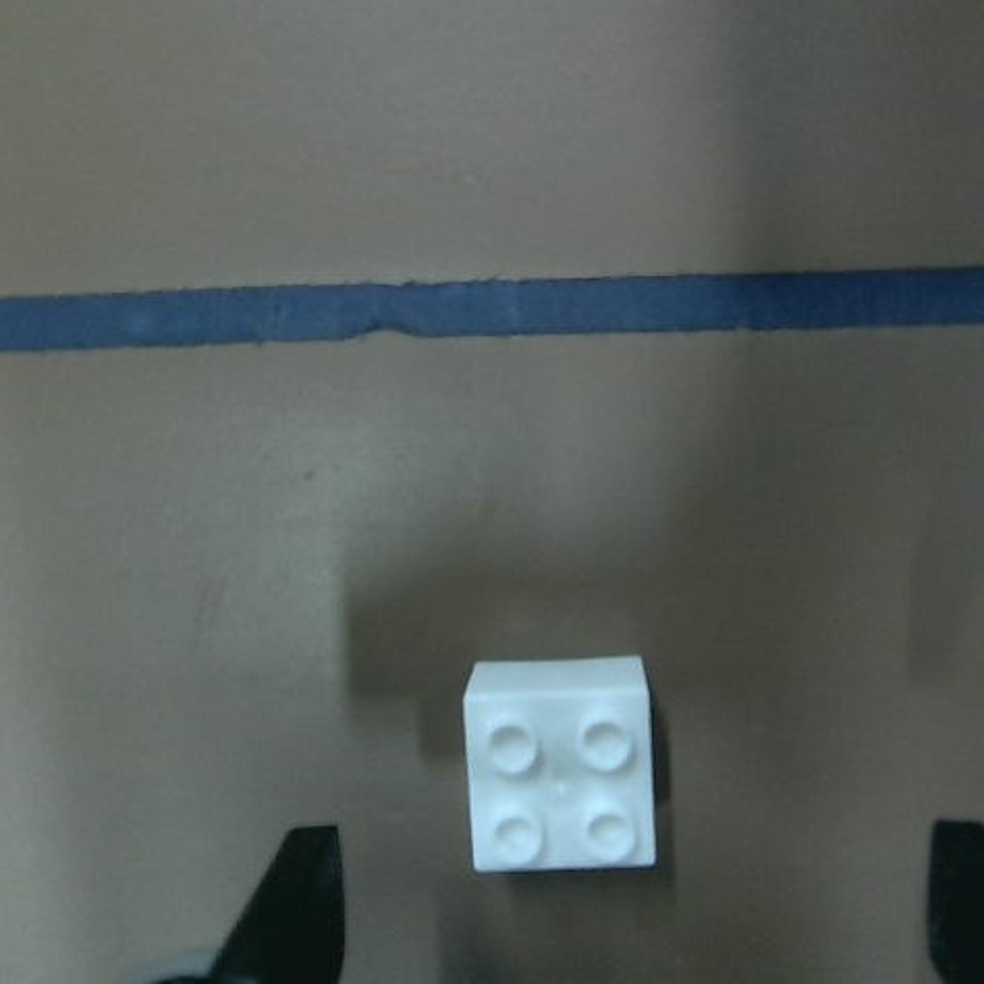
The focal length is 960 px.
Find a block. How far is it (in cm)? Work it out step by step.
Position in the image: (557, 733)
Edge pixels: (555, 662), (563, 869)
Apparent size = √((563 - 555)² + (869 - 662)²) = 207 px
Actual size ≈ 3.4 cm
Depth = focal length · actual size / apparent size = 960 · 3.4 / 207 = 15.8 cm
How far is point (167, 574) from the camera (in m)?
0.177
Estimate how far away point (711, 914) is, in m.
0.181
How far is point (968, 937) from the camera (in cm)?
13.2
